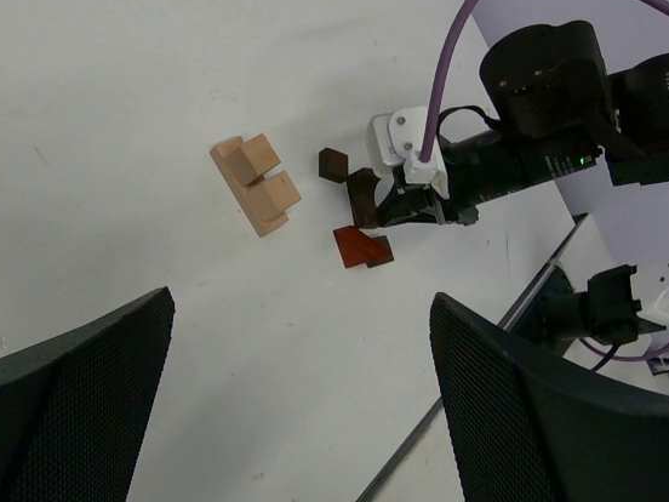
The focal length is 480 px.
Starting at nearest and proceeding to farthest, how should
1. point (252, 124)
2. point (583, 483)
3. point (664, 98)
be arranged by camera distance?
1. point (583, 483)
2. point (664, 98)
3. point (252, 124)

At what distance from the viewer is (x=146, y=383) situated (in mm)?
126

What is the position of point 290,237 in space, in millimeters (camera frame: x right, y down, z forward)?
(-43, -14, 456)

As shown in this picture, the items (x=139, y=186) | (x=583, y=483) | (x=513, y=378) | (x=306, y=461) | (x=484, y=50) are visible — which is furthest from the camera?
(x=484, y=50)

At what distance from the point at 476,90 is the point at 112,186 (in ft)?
1.935

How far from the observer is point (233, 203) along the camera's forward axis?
1.393 feet

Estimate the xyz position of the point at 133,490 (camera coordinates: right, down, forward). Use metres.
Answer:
(-0.138, 0.165, 0.322)

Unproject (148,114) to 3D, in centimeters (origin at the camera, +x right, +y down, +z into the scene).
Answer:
(-15.7, -11.5, 39.2)

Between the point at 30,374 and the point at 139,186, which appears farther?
the point at 139,186

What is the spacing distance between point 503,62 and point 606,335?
0.425 meters

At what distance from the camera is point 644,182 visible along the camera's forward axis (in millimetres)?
340

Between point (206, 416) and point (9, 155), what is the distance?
23.8 centimetres

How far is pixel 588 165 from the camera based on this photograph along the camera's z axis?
370 mm

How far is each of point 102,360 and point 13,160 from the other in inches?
11.59

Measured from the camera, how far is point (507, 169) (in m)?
0.383

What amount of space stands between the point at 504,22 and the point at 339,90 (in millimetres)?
434

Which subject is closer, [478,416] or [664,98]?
[478,416]

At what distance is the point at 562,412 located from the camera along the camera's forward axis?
0.228 ft

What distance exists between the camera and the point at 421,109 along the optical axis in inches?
13.51

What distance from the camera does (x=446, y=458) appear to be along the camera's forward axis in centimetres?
50.7

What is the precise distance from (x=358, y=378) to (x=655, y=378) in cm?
73.3

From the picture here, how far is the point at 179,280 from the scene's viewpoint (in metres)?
0.377

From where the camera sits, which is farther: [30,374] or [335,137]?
[335,137]
